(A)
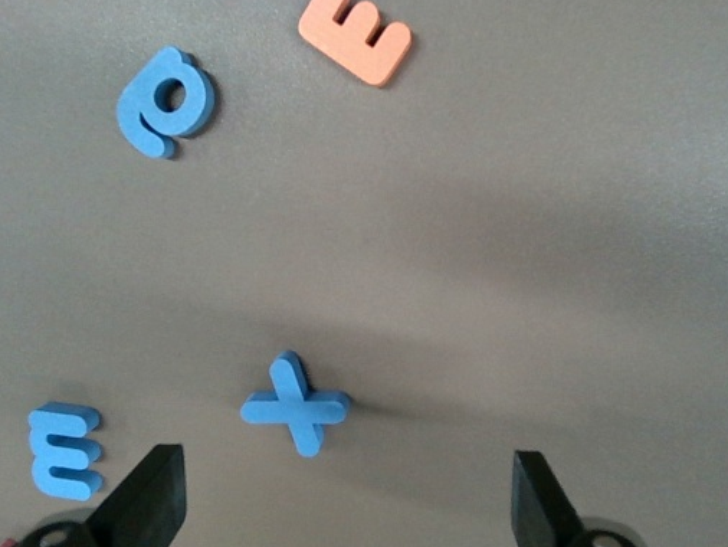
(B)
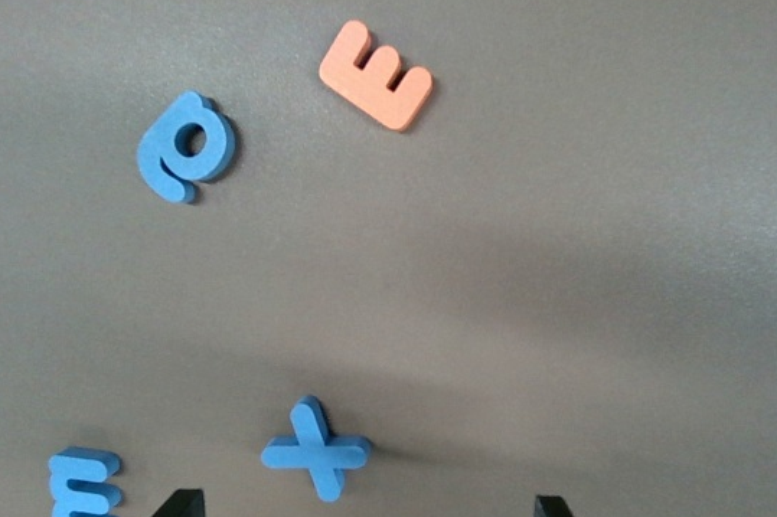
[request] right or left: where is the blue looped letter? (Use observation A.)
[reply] Left
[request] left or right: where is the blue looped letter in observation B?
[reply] Left
